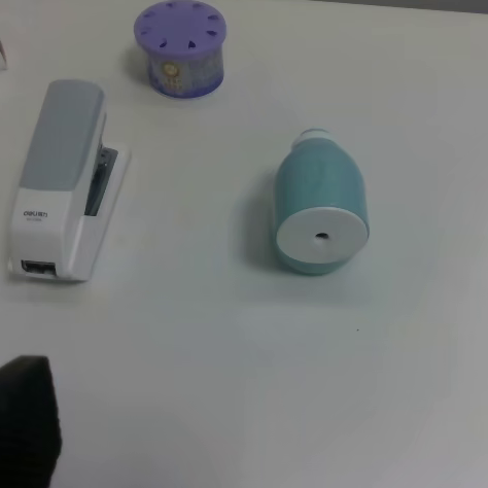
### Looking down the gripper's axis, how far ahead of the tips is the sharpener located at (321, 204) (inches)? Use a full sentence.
Measured along the approach axis, the fingertips are short of the sharpener located at (321, 204) by 10.2 in.

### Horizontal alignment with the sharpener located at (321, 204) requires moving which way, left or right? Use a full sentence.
To center on the sharpener located at (321, 204), the arm must translate right.

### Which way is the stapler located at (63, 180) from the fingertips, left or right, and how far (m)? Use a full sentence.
Compared with the fingertips, the stapler located at (63, 180) sits off to the side by 0.152 m left.

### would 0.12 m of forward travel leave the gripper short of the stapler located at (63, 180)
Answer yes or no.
Yes

